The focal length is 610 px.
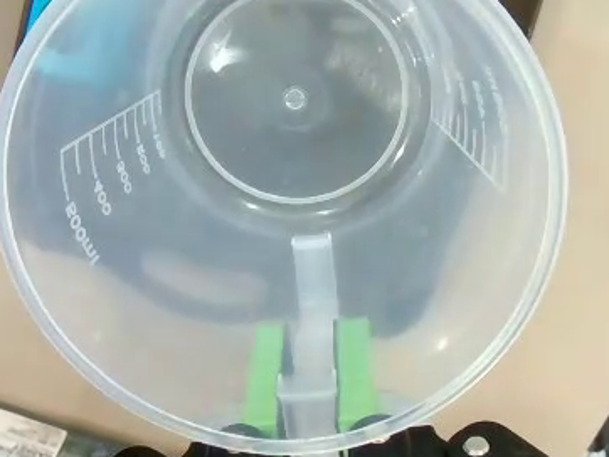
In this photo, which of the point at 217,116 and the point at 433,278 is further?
the point at 217,116

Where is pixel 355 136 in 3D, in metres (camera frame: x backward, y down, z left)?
(-0.178, -0.027, -0.015)

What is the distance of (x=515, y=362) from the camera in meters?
0.448

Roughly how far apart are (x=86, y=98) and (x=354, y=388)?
0.077 m

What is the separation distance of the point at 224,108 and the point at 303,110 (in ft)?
0.076

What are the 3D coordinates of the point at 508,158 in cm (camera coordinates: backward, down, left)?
(-11.1, -1.3, -3.9)

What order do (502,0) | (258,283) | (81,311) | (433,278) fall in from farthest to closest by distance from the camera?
(502,0) > (258,283) > (433,278) > (81,311)

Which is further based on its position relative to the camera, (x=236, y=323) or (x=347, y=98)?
(x=347, y=98)

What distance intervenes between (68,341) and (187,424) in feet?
0.084

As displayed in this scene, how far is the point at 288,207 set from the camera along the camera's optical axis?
0.600 ft

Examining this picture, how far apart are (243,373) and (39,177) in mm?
55

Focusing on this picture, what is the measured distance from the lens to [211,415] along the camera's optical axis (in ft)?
0.350

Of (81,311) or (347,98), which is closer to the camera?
(81,311)

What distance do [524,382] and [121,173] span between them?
0.411 meters

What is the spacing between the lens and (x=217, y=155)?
178 mm

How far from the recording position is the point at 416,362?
11.4 centimetres

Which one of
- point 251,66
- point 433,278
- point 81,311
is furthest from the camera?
point 251,66

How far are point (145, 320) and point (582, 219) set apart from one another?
1.212 feet

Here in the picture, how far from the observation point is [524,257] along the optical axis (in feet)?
0.333

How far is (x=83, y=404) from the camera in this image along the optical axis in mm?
445

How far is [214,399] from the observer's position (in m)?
0.111

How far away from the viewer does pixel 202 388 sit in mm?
112

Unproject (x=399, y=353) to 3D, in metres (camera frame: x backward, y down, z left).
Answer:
(-0.119, 0.025, -0.019)
